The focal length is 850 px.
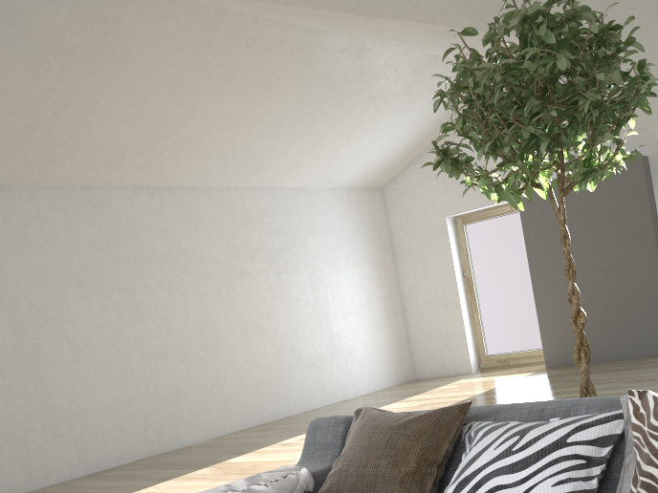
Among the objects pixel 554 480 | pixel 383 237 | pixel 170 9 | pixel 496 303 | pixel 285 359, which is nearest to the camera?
pixel 554 480

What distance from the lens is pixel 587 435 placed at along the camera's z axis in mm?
2210

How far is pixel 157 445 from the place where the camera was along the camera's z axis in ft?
28.4

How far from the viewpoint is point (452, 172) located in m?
2.94

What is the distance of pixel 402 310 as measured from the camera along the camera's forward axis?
1206cm

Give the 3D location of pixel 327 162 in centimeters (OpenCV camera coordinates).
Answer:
(-1, -102, 1068)

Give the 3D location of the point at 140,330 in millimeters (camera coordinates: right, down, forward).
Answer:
(-1937, 865, 8795)

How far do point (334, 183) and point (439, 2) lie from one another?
534cm

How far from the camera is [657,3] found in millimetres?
5893

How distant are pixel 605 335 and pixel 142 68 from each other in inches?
231

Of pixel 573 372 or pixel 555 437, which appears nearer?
pixel 555 437

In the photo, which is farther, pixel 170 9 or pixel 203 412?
pixel 203 412

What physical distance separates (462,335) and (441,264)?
102cm

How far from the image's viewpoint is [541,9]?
8.35 feet

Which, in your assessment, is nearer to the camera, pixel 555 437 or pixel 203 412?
pixel 555 437

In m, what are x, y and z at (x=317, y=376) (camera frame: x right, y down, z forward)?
(-0.15, 1.63, 10.55)

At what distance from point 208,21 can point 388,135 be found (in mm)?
3909

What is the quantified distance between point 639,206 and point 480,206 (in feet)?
7.48

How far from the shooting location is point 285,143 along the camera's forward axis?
384 inches

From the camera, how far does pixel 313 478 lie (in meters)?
2.82

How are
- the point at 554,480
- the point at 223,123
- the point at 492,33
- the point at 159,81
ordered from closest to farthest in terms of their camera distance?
the point at 554,480 → the point at 492,33 → the point at 159,81 → the point at 223,123

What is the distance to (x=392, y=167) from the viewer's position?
11.7 m

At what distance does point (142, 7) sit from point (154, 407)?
13.1ft
